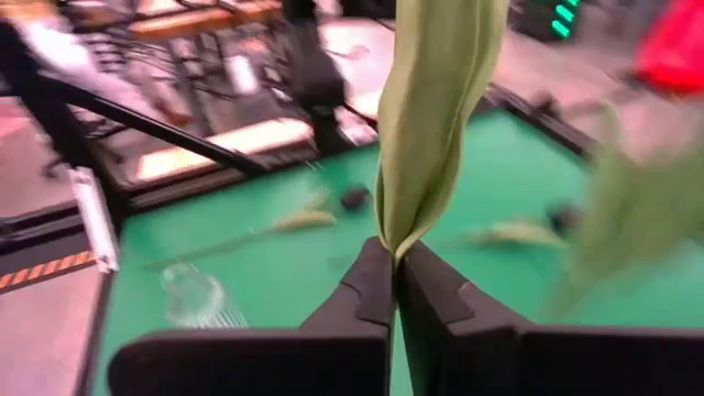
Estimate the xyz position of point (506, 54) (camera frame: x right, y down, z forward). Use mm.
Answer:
(1255, -1131, 2864)

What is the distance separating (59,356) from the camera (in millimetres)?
407

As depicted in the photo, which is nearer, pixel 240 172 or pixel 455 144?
pixel 455 144

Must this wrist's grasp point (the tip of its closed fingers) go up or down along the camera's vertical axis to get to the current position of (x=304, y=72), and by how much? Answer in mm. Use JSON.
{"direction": "up", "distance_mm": 205}

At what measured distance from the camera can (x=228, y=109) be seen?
2220mm

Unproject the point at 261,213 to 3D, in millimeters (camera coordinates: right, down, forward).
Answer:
(-138, 29, 552)

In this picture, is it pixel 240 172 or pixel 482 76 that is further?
pixel 240 172

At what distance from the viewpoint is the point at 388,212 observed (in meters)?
0.096

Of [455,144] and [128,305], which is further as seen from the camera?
[128,305]

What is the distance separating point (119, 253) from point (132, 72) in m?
1.465

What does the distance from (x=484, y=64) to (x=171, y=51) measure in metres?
1.806

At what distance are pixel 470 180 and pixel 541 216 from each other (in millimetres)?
117

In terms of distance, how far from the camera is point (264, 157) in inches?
24.58

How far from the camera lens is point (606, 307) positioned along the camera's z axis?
39.3 centimetres

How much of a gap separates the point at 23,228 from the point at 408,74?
72.8 cm

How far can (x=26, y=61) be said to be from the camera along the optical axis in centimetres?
41.2

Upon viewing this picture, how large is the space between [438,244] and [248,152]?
0.379 metres

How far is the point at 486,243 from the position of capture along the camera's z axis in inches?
18.65

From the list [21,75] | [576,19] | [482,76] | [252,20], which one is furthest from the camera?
[576,19]

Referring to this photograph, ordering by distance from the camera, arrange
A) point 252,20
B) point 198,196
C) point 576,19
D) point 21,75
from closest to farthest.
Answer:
point 21,75
point 198,196
point 252,20
point 576,19

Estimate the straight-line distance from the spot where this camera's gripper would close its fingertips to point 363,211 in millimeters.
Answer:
427

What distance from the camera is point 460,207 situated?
52.9cm

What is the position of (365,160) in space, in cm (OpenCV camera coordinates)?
(2.6, -6.2, 63.1)

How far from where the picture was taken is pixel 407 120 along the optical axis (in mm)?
88

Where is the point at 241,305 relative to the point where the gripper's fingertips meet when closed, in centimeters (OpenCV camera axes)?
(-14.4, 11.6, 32.6)

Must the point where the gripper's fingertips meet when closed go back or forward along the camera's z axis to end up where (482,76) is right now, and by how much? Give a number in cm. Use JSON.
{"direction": "back", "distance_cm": 2.1}

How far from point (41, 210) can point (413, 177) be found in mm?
723
